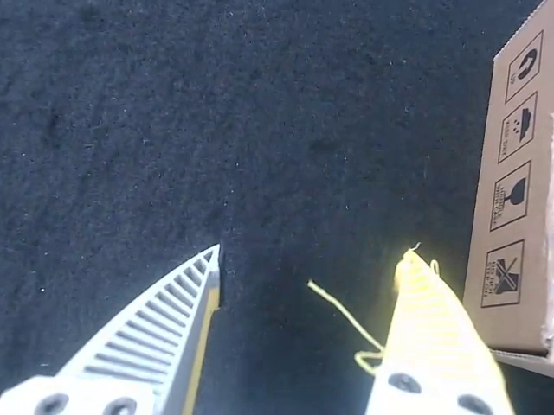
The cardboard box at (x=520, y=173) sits 6.1 in from the camera.
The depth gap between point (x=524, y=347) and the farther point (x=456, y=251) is 2.1 in.
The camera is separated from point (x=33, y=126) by 7.2 in.
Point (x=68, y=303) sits 6.3 in from the camera.
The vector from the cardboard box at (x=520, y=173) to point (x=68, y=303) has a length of 7.3 in.
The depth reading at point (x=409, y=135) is 7.6 in.
